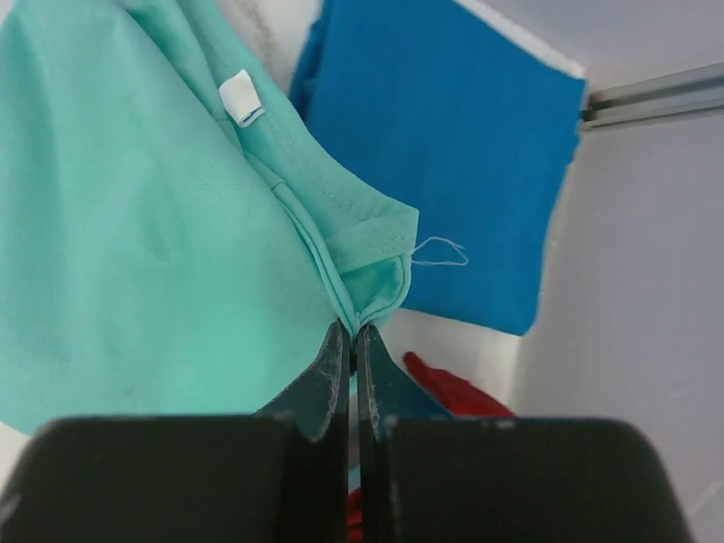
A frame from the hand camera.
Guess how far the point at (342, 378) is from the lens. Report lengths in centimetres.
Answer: 9.7 centimetres.
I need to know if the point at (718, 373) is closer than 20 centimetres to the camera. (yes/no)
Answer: No.
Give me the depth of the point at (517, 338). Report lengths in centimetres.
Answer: 40.5 centimetres.
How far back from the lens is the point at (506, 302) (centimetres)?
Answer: 34.6 centimetres.
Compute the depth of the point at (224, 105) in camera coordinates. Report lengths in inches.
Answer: 8.3 inches.
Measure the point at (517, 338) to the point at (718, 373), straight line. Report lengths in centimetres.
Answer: 14.6 centimetres.
